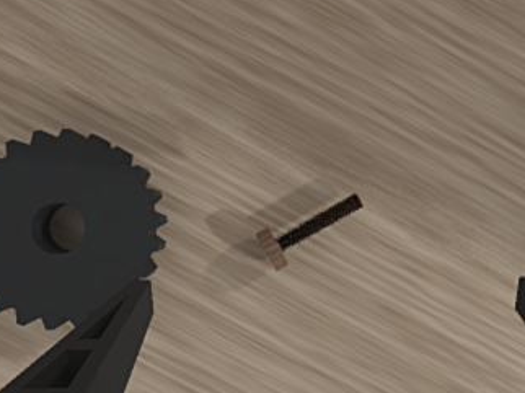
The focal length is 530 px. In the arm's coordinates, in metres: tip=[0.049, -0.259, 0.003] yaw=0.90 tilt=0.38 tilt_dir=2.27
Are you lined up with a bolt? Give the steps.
Bolt: at (305, 229)
Spot straight below the gripper: (305, 268)
Error right in the picture ~ -0.001 m
Error up in the picture ~ 0.012 m
Picture right, in the arm's axes = (cos(yaw), sin(yaw)) = (cos(0.90), sin(0.90)) = (0.622, 0.783)
Picture up, in the arm's axes = (-sin(yaw), cos(yaw)) = (-0.783, 0.622)
Move = error right * picture right + error up * picture up = -0.001 * (0.622, 0.783) + 0.012 * (-0.783, 0.622) = (-0.010, 0.007) m
New position = tip + move = (0.049, -0.259) + (-0.010, 0.007) = (0.039, -0.252) m
Distance to move = sqrt((-0.010)**2 + 0.007**2) = 0.012 m
Lined up (within 0.02 m)? 0.012 < 0.02, so yes
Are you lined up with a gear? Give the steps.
Gear: at (28, 211)
Spot straight below the gripper: (305, 268)
Error right in the picture ~ -0.073 m
Error up in the picture ~ 0.017 m
Picture right, in the arm's axes = (cos(yaw), sin(yaw)) = (cos(0.90), sin(0.90)) = (0.622, 0.783)
Picture up, in the arm's axes = (-sin(yaw), cos(yaw)) = (-0.783, 0.622)
Move = error right * picture right + error up * picture up = -0.073 * (0.622, 0.783) + 0.017 * (-0.783, 0.622) = (-0.059, -0.047) m
New position = tip + move = (0.049, -0.259) + (-0.059, -0.047) = (-0.010, -0.306) m
Distance to move = sqrt((-0.059)**2 + (-0.047)**2) = 0.075 m
Lined up (within 0.02 m)? 0.075 >= 0.02, so no
